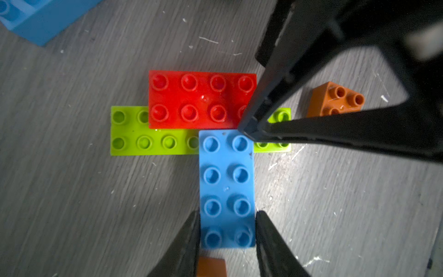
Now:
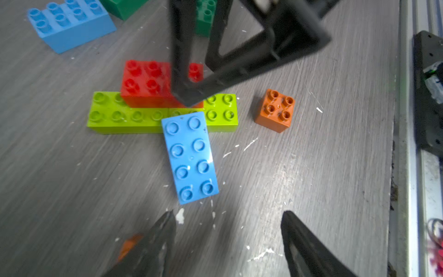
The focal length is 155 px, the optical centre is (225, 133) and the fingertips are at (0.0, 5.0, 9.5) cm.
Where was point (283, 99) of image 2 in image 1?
[349, 97]
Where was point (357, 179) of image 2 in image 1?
[415, 182]
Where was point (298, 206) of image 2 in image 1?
[348, 215]
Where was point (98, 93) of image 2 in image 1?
[116, 112]
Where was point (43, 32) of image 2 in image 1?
[9, 20]
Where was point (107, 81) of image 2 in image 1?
[116, 81]
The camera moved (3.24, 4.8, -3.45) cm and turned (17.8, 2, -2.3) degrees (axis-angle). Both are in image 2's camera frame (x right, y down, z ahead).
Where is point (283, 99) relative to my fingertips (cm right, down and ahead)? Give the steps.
Same point in image 1: (349, 97)
Lens distortion: small
Corrected for the turn = (349, 97) rotated by (-17.8, -2, 2.3) degrees = (339, 151)
Shift in x = 339 - 283 = 56 px
Pixels from centre = 339 - 225 = 114 px
Depth = (focal length * move right - pixels from centre * move ahead) / shift = (155 * 3.24 - 114 * (-3.45)) / 56 = (502.2 - (-393.3)) / 56 = 895.5 / 56 = 16.0 cm
Right of the camera ≈ 6.0 cm
Down from the camera ≈ -3.3 cm
Offset = (right, down, depth) - fingertips = (6.0, -3.3, 16.0) - (0.0, 5.0, 9.5) = (6.0, -8.3, 6.5) cm
Between the fingers? no
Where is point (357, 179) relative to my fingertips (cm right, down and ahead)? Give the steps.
Same point in image 1: (415, 182)
Lens distortion: small
Corrected for the turn = (415, 182) rotated by (-17.8, -2, 2.3) degrees = (429, 248)
Shift in x = 429 - 357 = 72 px
Pixels from centre = 429 - 225 = 204 px
Depth = (focal length * move right - pixels from centre * move ahead) / shift = (155 * 3.24 - 204 * (-3.45)) / 72 = (502.2 - (-703.8)) / 72 = 1206 / 72 = 16.8 cm
Right of the camera ≈ 14.3 cm
Down from the camera ≈ 4.8 cm
Offset = (right, down, depth) - fingertips = (14.3, 4.8, 16.8) - (0.0, 5.0, 9.5) = (14.3, -0.2, 7.3) cm
Between the fingers? no
